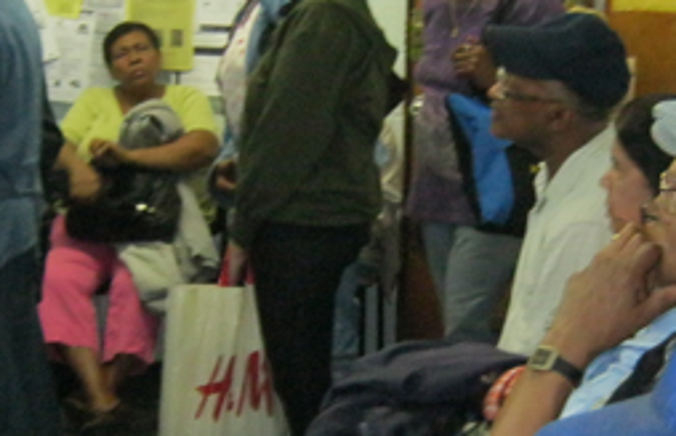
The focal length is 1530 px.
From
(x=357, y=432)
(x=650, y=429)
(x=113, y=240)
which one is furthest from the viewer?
(x=113, y=240)

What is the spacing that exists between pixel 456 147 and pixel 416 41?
3.25 feet

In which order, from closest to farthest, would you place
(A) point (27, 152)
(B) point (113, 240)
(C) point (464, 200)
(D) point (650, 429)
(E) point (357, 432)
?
(D) point (650, 429)
(E) point (357, 432)
(A) point (27, 152)
(C) point (464, 200)
(B) point (113, 240)

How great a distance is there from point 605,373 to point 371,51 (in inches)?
64.7

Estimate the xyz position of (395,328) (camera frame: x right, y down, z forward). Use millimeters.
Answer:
(183, 353, 4872)

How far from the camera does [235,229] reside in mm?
3256

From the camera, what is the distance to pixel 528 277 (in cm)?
230

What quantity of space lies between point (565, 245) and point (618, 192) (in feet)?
0.57

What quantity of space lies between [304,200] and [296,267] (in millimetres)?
141

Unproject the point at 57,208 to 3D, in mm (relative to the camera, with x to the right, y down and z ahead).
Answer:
(-866, -27, 4742)

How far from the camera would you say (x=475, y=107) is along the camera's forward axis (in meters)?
3.41

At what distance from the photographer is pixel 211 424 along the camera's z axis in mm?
3469

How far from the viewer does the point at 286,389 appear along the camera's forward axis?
323cm

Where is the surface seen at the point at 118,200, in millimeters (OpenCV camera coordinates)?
(-653, -50, 4572)

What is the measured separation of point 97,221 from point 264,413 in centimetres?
127

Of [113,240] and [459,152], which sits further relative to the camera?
[113,240]

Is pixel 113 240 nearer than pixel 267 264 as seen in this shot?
No

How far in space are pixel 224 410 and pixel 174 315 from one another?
0.25 meters

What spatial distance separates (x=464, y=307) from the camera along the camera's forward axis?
11.6 ft

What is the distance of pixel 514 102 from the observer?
2.51 meters

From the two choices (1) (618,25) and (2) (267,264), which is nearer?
(2) (267,264)

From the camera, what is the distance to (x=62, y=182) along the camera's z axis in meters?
4.23

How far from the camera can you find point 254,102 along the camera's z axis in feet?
10.6
